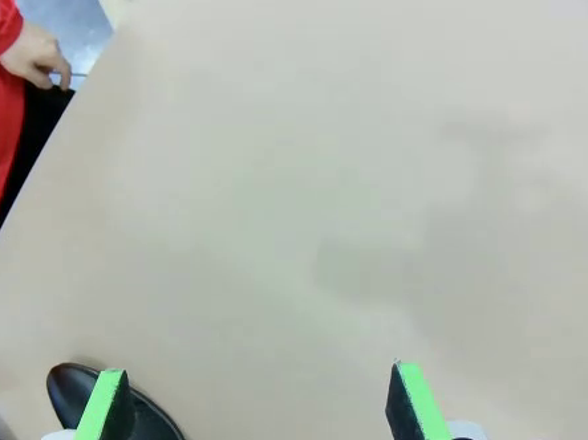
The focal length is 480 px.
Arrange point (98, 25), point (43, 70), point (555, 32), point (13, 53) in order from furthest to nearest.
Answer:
point (98, 25)
point (43, 70)
point (13, 53)
point (555, 32)

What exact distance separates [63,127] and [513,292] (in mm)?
438

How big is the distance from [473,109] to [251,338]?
0.249 m

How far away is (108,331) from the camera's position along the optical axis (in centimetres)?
41.9

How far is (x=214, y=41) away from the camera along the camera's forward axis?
404mm

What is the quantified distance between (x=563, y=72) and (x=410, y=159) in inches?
5.65

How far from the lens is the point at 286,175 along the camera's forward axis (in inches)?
14.93

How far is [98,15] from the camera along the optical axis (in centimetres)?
154.1

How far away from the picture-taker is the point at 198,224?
0.398 metres

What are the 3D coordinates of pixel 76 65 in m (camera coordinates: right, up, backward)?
(-0.770, 0.565, -1.554)

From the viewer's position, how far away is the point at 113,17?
1.268 meters

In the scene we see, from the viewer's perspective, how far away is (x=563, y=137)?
320mm

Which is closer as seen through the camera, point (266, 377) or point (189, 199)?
point (266, 377)

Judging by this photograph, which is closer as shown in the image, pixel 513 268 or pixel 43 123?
pixel 513 268

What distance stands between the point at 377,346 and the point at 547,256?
14.4 centimetres

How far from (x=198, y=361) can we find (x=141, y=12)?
0.335 meters

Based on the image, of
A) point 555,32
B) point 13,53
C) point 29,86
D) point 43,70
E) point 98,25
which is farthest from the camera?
point 98,25

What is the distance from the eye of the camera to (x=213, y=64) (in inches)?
15.88

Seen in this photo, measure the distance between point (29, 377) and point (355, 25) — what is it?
0.474 meters

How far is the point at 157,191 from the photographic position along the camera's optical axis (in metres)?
0.411

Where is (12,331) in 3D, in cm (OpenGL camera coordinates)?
(-30.7, -12.2, -45.7)

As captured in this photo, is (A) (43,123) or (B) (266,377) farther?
(A) (43,123)

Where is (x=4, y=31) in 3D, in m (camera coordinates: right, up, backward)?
(-0.382, 0.260, -0.532)
